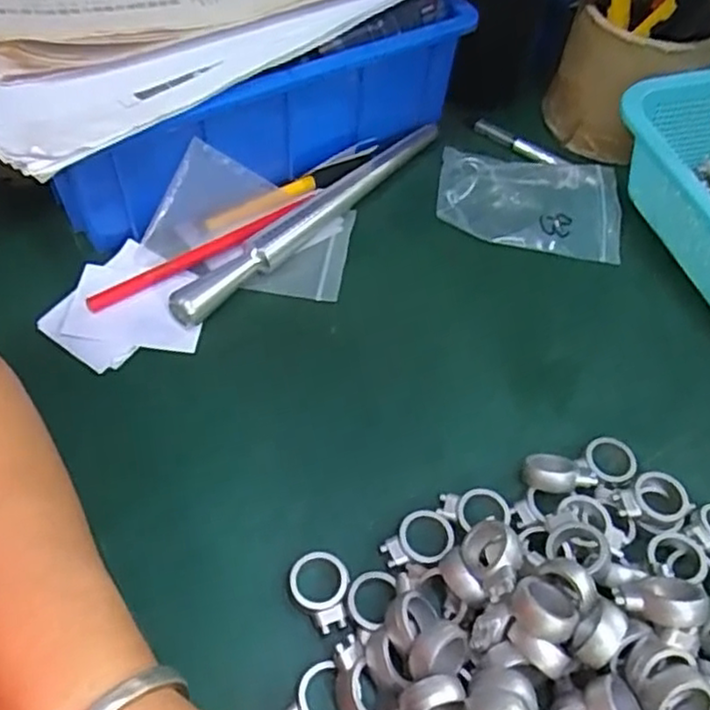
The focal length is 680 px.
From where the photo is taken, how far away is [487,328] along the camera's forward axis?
1.294 ft

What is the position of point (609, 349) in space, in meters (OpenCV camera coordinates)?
(0.149, -0.003, 0.397)

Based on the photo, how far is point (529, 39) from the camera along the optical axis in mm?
494

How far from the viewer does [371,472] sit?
34.3 cm

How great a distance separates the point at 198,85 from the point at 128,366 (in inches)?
6.40

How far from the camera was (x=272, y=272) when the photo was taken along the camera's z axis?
41.6 centimetres

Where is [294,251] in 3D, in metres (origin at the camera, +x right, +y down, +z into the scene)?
(-0.037, -0.065, 0.423)

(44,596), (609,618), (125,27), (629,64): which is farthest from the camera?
(629,64)

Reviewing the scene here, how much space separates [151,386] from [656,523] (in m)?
0.266

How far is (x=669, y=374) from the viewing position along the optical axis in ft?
1.277

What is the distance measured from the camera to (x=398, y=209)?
0.455 m

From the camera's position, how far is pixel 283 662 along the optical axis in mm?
282

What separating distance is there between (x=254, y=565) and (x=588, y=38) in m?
0.386

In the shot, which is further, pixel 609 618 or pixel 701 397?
pixel 701 397

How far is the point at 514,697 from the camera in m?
0.252

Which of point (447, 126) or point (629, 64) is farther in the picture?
point (447, 126)

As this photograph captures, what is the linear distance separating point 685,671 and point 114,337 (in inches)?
12.41

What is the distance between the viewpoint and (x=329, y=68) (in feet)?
1.321

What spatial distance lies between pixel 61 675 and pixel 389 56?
14.70 inches

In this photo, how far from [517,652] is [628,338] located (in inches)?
8.21

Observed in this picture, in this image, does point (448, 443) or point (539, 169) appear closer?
point (448, 443)

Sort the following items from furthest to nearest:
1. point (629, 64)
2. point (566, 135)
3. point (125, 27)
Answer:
1. point (566, 135)
2. point (629, 64)
3. point (125, 27)

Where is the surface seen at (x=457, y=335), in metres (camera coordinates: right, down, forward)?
(0.059, -0.011, 0.390)
